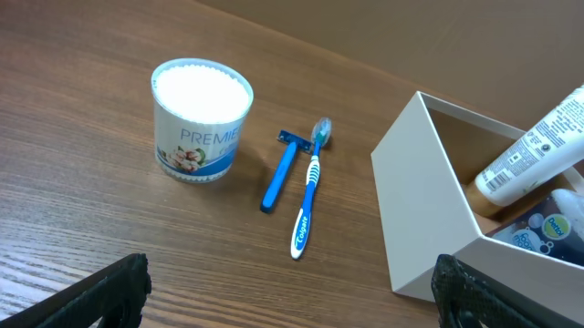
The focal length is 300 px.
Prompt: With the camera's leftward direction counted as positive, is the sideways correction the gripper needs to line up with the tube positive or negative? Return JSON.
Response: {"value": "negative"}

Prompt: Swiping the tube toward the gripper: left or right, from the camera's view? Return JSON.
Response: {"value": "left"}

